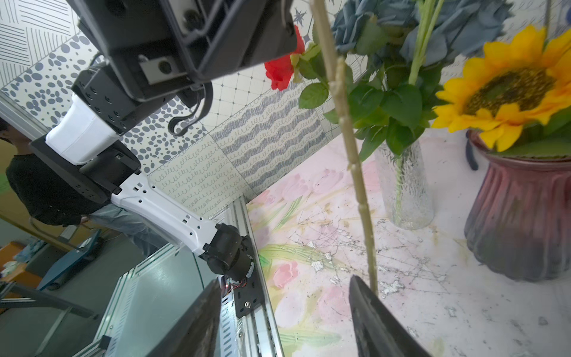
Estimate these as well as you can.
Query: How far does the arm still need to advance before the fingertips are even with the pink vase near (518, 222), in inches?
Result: 4.8 in.
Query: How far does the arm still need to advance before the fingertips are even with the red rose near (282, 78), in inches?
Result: 9.6 in.
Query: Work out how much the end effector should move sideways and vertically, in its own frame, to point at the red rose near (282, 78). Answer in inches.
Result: Left by 0.1 in, up by 3.0 in.
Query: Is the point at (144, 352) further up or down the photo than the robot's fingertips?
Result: Down.
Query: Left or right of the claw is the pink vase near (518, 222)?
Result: Right.
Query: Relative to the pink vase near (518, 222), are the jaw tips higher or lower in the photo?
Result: Lower.
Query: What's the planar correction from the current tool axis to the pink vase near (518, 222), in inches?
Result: Right by 10.6 in, down by 2.4 in.
